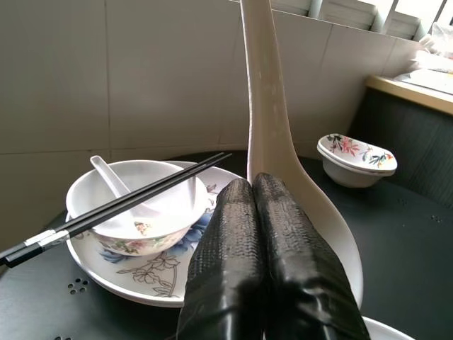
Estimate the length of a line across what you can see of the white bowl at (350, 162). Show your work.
Physical span ≈ 11.0 cm
Endpoints: (319, 152), (388, 175)
Apparent span = √((388 − 319)² + (175 − 152)²) = 73 px
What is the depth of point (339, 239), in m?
0.13
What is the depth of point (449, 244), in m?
0.40
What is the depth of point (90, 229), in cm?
22.8
